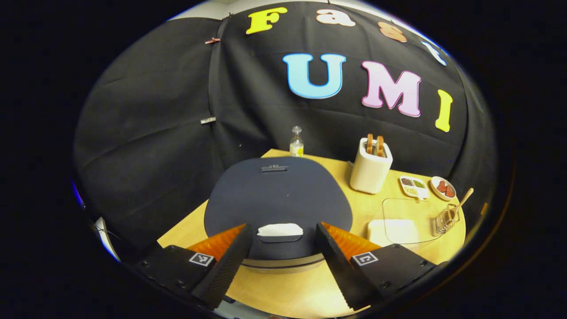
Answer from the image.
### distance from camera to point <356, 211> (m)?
0.385 m

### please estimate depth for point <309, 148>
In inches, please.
31.0 in

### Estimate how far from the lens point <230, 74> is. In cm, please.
69.5 cm

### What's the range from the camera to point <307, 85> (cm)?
62.8 cm

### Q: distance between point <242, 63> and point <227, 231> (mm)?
940 mm

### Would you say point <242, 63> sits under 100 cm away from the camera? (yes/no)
yes

